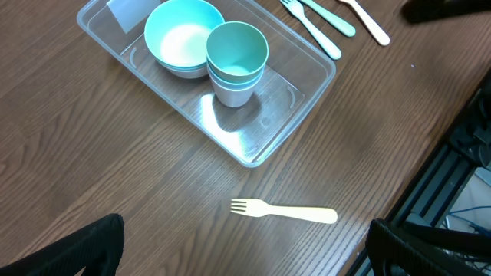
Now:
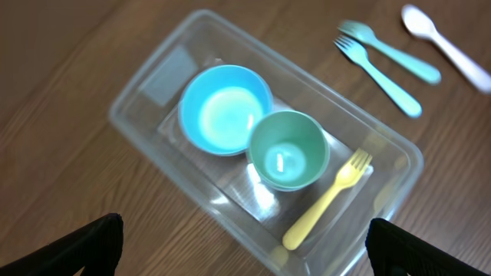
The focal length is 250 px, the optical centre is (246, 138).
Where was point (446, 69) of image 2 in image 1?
[360, 28]
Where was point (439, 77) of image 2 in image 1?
[354, 33]
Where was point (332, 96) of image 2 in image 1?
[274, 20]
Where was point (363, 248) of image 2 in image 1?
[292, 128]
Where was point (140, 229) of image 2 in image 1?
[96, 144]
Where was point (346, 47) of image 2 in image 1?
[288, 2]
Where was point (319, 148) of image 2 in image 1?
[262, 53]
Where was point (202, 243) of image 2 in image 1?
[158, 155]
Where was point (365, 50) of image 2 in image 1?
[302, 6]
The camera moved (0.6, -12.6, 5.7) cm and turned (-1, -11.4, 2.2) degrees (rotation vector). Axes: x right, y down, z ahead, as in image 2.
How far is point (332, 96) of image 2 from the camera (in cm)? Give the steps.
Match in image 1: (274, 20)
Lens distortion: small
With the camera's turn undone = (274, 20) rotated by (1, 11.4, -2.2) degrees = (322, 7)
Disparity in y = 7 − 96 = -89 px
Pixels from centre = 7 − 138 = -131 px
Depth = (focal length × move down − pixels from centre × move ahead) ÷ disparity = (250 × (-12.6) − (-131) × 5.7) ÷ (-89) = (-3150 − (-746.7)) ÷ (-89) = -2403.3 ÷ (-89) = 27.0 cm
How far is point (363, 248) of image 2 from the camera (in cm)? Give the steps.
Match in image 1: (292, 128)
Lens distortion: small
With the camera's turn undone = (292, 128) rotated by (1, 11.4, -2.2) degrees = (346, 120)
Disparity in y = 120 − 248 = -128 px
Pixels from centre = 120 − 138 = -18 px
Depth = (focal length × move down − pixels from centre × move ahead) ÷ disparity = (250 × (-12.6) − (-18) × 5.7) ÷ (-128) = (-3150 − (-102.6)) ÷ (-128) = -3047.4 ÷ (-128) = 23.8 cm
